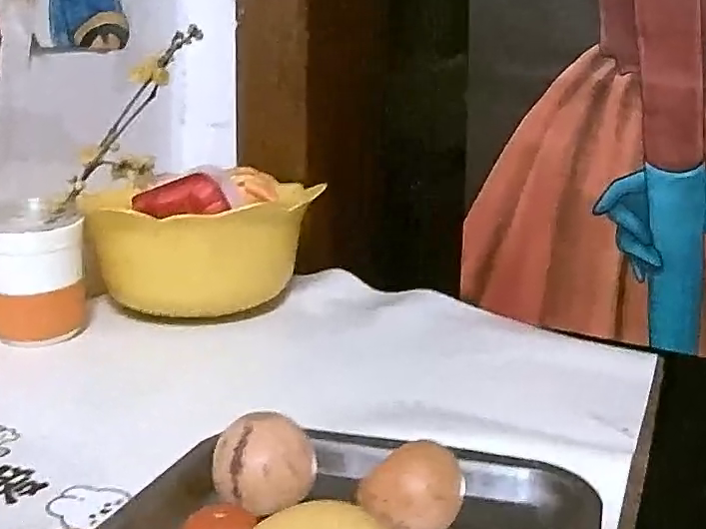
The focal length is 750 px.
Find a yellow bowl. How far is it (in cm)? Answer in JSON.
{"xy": [182, 266], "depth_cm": 57.4}
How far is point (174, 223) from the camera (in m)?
0.547
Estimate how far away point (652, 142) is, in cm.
74.8
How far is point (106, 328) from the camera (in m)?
0.611
